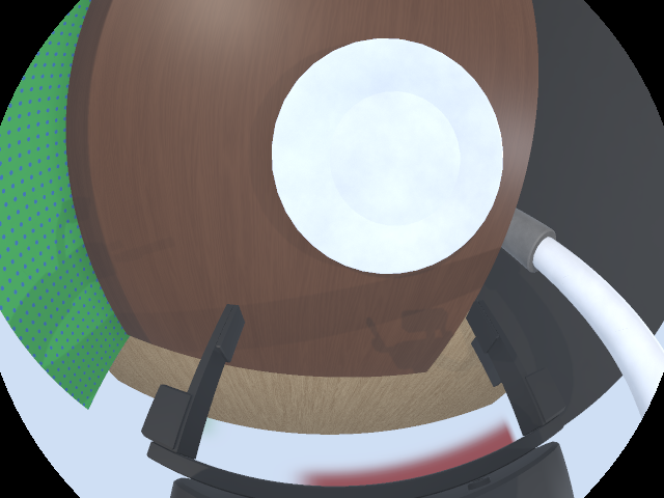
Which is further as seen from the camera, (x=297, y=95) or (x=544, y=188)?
(x=544, y=188)

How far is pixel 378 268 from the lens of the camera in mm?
261

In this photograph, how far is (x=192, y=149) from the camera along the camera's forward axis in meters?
0.20

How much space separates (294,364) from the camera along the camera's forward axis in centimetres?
39.2

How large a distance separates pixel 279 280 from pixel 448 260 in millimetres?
240

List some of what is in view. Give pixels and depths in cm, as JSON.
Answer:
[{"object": "plate", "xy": [387, 156], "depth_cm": 21.4}]

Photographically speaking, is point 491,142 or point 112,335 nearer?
point 491,142

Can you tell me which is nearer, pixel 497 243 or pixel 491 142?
pixel 491 142

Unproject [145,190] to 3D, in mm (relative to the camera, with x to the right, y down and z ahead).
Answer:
(-253, -80, 217)

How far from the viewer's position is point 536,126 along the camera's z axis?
369 mm

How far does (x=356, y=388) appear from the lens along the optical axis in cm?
204.9

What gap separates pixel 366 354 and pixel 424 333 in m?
0.12

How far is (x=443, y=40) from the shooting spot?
0.15 metres

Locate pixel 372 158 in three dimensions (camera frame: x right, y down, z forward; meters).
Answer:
(0.043, -0.095, 0.215)

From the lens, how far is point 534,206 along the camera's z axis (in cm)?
42.7

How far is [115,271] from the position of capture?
27.7 cm

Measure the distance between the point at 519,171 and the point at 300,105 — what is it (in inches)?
11.88

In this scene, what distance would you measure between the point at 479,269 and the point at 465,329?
1.82 m
